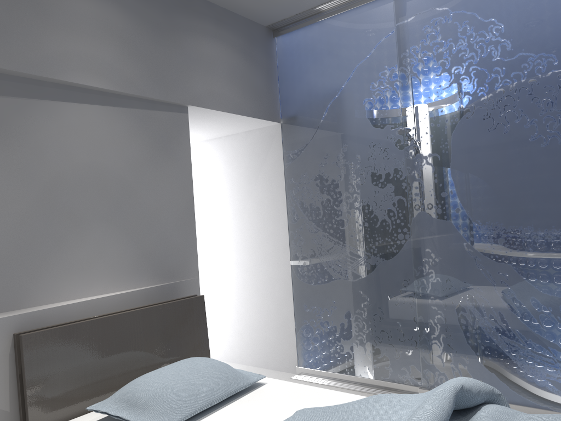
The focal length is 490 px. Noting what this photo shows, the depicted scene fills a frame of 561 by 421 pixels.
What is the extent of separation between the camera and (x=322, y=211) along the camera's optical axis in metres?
3.63

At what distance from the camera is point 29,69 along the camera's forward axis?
90.3 inches

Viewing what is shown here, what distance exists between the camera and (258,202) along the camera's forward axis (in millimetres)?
4050

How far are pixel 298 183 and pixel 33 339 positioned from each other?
7.21 feet

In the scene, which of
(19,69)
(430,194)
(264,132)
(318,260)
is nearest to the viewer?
(19,69)

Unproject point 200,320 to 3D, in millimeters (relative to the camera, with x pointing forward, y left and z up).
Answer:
(2798, 462, -633)

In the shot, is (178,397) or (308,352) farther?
(308,352)

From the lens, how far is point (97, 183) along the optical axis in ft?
8.53

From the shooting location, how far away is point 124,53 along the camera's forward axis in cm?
273

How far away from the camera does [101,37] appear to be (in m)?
2.62

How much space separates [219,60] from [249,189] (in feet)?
3.79

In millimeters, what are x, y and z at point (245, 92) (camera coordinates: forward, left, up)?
(3552, 258, 863)

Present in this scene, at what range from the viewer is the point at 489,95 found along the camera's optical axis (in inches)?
112

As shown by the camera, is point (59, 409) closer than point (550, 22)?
Yes

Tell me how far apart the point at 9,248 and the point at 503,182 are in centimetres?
262

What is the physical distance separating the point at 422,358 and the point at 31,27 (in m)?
2.91

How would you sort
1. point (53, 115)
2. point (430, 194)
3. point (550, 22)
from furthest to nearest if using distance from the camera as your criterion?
point (430, 194), point (550, 22), point (53, 115)

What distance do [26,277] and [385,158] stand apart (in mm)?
2261

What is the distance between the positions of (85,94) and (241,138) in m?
1.72

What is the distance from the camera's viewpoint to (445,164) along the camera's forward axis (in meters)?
3.02

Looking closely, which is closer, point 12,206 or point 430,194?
point 12,206

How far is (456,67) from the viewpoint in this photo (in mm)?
2962

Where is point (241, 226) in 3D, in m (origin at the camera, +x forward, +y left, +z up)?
(4.18, 0.33, -0.14)
